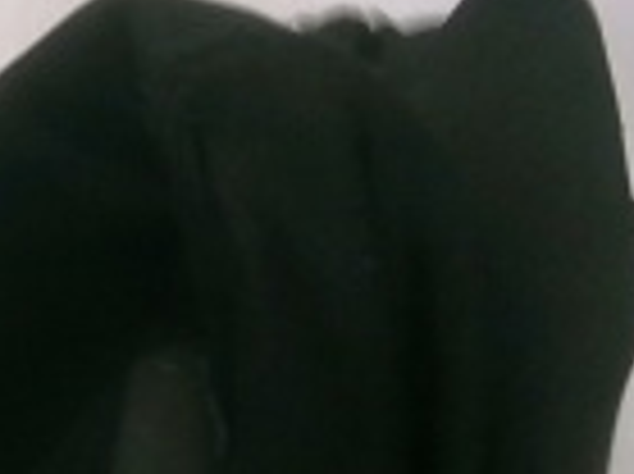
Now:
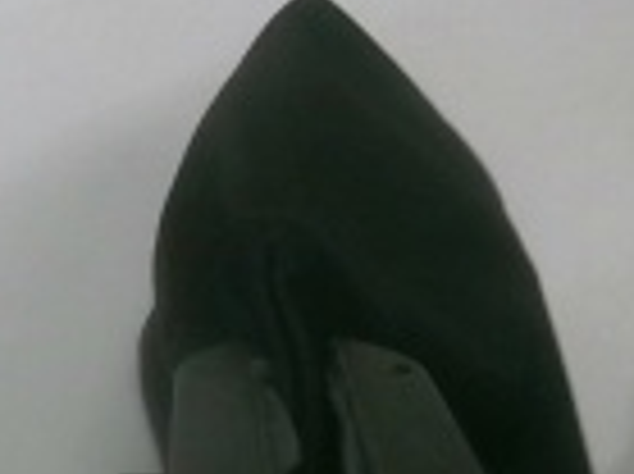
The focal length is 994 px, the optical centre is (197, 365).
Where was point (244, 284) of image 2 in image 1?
moved
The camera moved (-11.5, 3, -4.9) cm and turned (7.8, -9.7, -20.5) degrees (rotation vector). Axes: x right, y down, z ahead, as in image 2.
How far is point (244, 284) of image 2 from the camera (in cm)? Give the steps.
Match in image 1: it moved, so can't triangulate
Depth by eye ≈ 14.6 cm
